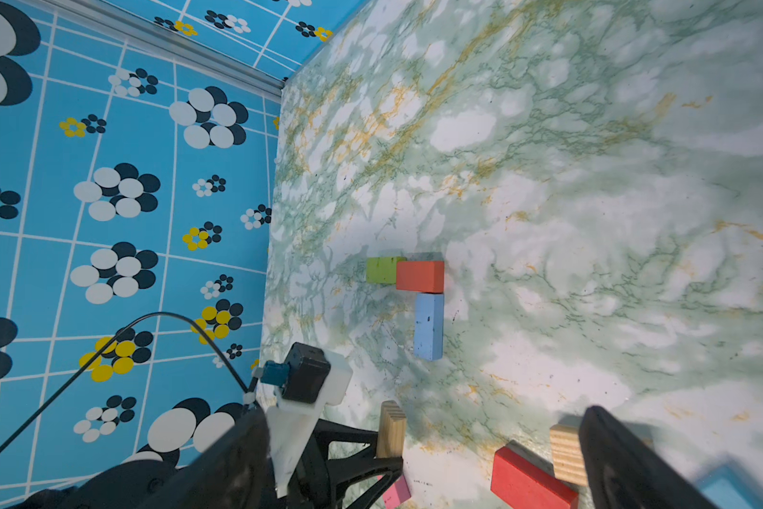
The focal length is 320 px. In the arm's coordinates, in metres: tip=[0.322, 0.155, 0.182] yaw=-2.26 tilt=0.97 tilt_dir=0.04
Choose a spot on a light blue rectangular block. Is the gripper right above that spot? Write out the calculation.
Light blue rectangular block: pixel (428, 308)
Spot straight below the gripper: (595, 364)
Gap right in the picture ~ -0.139 m
Gap up in the picture ~ 0.035 m
Picture right, in the arm's axes = (cos(yaw), sin(yaw)) = (cos(-2.26), sin(-2.26)) = (-0.636, -0.772)
Picture up, in the arm's axes = (-sin(yaw), cos(yaw)) = (0.772, -0.636)
Move = gap right * picture right + gap up * picture up = -0.139 * (-0.636, -0.772) + 0.035 * (0.772, -0.636) = (0.115, 0.085) m
Goal = tip + move = (0.322, 0.155) + (0.115, 0.085) = (0.437, 0.240) m
Distance to move = sqrt(0.115**2 + 0.085**2) = 0.143 m
Lined up (within 0.02 m)? 0.143 >= 0.02, so no
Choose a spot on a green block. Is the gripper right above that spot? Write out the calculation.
Green block: pixel (380, 266)
Spot straight below the gripper: (595, 364)
Gap right in the picture ~ -0.209 m
Gap up in the picture ~ 0.078 m
Picture right, in the arm's axes = (cos(yaw), sin(yaw)) = (cos(-2.26), sin(-2.26)) = (-0.636, -0.772)
Picture up, in the arm's axes = (-sin(yaw), cos(yaw)) = (0.772, -0.636)
Move = gap right * picture right + gap up * picture up = -0.209 * (-0.636, -0.772) + 0.078 * (0.772, -0.636) = (0.193, 0.112) m
Goal = tip + move = (0.322, 0.155) + (0.193, 0.112) = (0.515, 0.267) m
Distance to move = sqrt(0.193**2 + 0.112**2) = 0.223 m
Lined up (within 0.02 m)? 0.223 >= 0.02, so no
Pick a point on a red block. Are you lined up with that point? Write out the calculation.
Red block: pixel (543, 499)
Spot straight below the gripper: (595, 364)
Gap right in the picture ~ -0.036 m
Gap up in the picture ~ -0.084 m
Picture right, in the arm's axes = (cos(yaw), sin(yaw)) = (cos(-2.26), sin(-2.26)) = (-0.636, -0.772)
Picture up, in the arm's axes = (-sin(yaw), cos(yaw)) = (0.772, -0.636)
Move = gap right * picture right + gap up * picture up = -0.036 * (-0.636, -0.772) + (-0.084) * (0.772, -0.636) = (-0.042, 0.081) m
Goal = tip + move = (0.322, 0.155) + (-0.042, 0.081) = (0.280, 0.236) m
Distance to move = sqrt((-0.042)**2 + 0.081**2) = 0.091 m
Lined up (within 0.02 m)? 0.091 >= 0.02, so no
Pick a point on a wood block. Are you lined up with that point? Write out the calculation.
Wood block: pixel (393, 422)
Spot straight below the gripper: (595, 364)
Gap right in the picture ~ -0.158 m
Gap up in the picture ~ -0.059 m
Picture right, in the arm's axes = (cos(yaw), sin(yaw)) = (cos(-2.26), sin(-2.26)) = (-0.636, -0.772)
Picture up, in the arm's axes = (-sin(yaw), cos(yaw)) = (0.772, -0.636)
Move = gap right * picture right + gap up * picture up = -0.158 * (-0.636, -0.772) + (-0.059) * (0.772, -0.636) = (0.055, 0.160) m
Goal = tip + move = (0.322, 0.155) + (0.055, 0.160) = (0.377, 0.315) m
Distance to move = sqrt(0.055**2 + 0.160**2) = 0.169 m
Lined up (within 0.02 m)? 0.169 >= 0.02, so no
